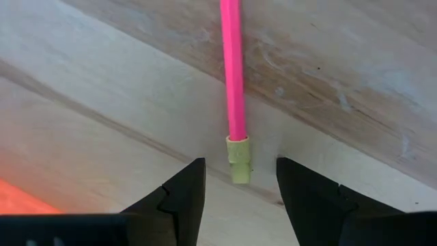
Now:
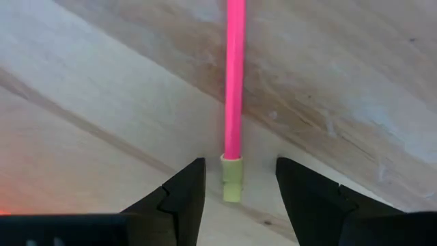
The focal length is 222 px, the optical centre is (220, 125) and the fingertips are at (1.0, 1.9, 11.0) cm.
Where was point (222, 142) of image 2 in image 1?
[226, 123]
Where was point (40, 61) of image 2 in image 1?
[44, 56]
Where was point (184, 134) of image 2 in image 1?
[188, 117]
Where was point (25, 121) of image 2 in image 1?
[42, 116]
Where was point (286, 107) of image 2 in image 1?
[293, 82]
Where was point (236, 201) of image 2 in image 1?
[245, 182]
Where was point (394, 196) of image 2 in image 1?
[420, 172]
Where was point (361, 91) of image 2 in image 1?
[379, 56]
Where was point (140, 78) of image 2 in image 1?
[139, 64]
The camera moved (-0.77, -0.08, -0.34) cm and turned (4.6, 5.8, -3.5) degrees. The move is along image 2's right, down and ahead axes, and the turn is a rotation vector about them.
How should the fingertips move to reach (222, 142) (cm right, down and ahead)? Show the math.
Same point in image 1: (226, 123)
Lens distortion: small
Without the rotation = (226, 123) rotated by (-4.6, -5.8, 3.5) degrees = (203, 141)
Parallax in x = 203 - 222 = -19 px
Pixels from centre = 203 - 220 = -17 px
Depth = (focal length × move right - pixels from centre × move ahead) / parallax = (222 × (-0.77) - (-17) × (-0.34)) / (-19) = (-170.94 - 5.78) / (-19) = -176.72 / (-19) = 9.3 cm
Right of the camera = (x - centre x) × depth / focal length = (222 - 220) × 9.3 / 222 = 0.1 cm
Down from the camera = (y - centre y) × depth / focal length = (142 - 125) × 9.3 / 222 = 0.7 cm
From the fingertips = (right, down, depth) - fingertips = (0.1, 0.7, 9.3) - (1.0, 1.9, 11.0) = (-0.9, -1.2, -1.7) cm
Would closing now pinch that exact spot? maybe
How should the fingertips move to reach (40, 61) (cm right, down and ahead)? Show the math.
Same point in image 1: (44, 56)
Lens distortion: small
Without the rotation = (44, 56) rotated by (-4.6, -5.8, 3.5) degrees = (14, 58)
Parallax in x = 14 - 40 = -26 px
Pixels from centre = 14 - 220 = -206 px
Depth = (focal length × move right - pixels from centre × move ahead) / parallax = (222 × (-0.77) - (-206) × (-0.34)) / (-26) = (-170.94 - 70.04) / (-26) = -240.98 / (-26) = 9.3 cm
Right of the camera = (x - centre x) × depth / focal length = (40 - 220) × 9.3 / 222 = -7.5 cm
Down from the camera = (y - centre y) × depth / focal length = (61 - 125) × 9.3 / 222 = -2.7 cm
From the fingertips = (right, down, depth) - fingertips = (-7.5, -2.7, 9.3) - (1.0, 1.9, 11.0) = (-8.5, -4.6, -1.7) cm
Would closing now pinch that exact spot? no
